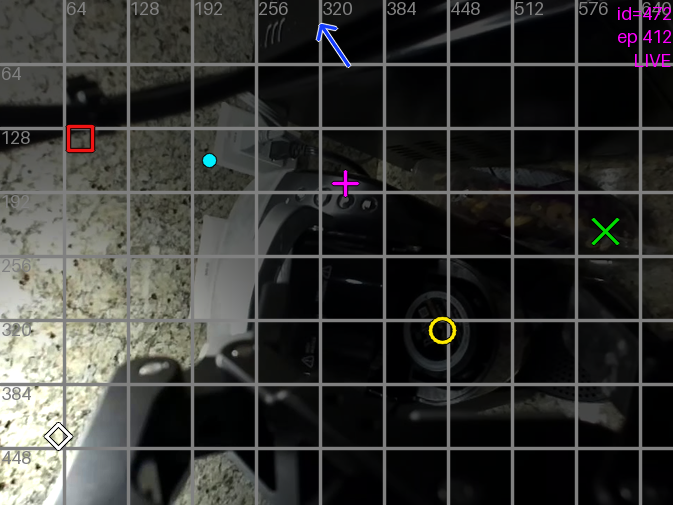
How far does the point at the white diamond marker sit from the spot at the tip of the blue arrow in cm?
43.1
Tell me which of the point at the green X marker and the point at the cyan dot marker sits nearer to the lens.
point at the green X marker
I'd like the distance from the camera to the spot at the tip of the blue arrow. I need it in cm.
41.8
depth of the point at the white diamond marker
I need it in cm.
47.2
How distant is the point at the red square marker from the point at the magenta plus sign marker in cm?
26.0
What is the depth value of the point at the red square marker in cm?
46.7
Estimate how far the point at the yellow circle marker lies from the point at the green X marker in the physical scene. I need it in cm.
23.3
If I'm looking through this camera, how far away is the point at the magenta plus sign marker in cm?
37.9
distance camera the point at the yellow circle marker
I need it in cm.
33.1
